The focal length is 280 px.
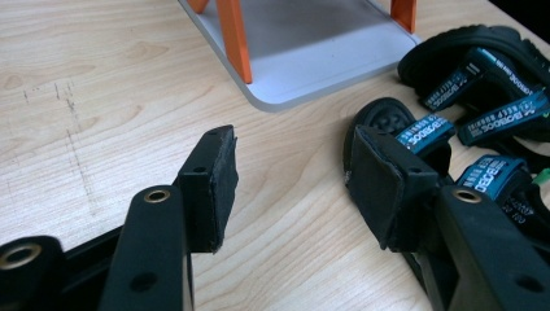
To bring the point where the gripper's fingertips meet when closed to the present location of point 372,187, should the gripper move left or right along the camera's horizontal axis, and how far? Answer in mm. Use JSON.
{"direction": "right", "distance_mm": 22}

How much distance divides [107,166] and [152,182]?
3.4 cm

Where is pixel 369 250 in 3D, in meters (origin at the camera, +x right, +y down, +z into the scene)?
(0.069, 0.070, 0.207)

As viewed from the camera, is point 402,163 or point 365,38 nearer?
point 402,163

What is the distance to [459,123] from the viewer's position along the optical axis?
30.2 centimetres

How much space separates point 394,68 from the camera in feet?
1.070

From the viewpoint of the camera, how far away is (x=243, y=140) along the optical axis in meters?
0.235

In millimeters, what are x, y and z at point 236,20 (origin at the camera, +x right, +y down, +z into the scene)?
(-31, -110, 227)

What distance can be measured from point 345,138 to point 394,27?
208mm

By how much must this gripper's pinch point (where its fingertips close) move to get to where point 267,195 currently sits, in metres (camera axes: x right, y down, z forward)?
(-0.015, 0.028, 0.103)

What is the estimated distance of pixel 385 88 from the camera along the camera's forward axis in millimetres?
308

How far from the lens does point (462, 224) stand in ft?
0.203

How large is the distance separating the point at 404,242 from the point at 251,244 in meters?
0.128

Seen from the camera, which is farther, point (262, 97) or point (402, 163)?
point (262, 97)

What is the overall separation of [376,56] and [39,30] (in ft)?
1.097

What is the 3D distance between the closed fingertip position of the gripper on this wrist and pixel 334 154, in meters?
0.141

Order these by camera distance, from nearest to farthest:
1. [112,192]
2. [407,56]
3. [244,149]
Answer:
[112,192]
[244,149]
[407,56]

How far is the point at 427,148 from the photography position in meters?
0.195

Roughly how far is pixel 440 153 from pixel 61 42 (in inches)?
13.13

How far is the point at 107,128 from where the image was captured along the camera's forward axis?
216 mm

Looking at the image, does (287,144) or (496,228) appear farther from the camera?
(287,144)

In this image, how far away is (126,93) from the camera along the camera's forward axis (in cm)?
23.6

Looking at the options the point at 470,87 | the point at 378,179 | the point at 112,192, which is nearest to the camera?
the point at 378,179

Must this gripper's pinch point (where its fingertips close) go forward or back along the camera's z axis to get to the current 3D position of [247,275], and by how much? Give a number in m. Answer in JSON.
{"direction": "forward", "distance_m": 0.070}

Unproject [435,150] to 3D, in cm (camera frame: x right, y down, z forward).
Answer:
(11.7, -0.4, 20.5)

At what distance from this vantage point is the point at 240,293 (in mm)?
175

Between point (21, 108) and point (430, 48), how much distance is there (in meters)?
0.349
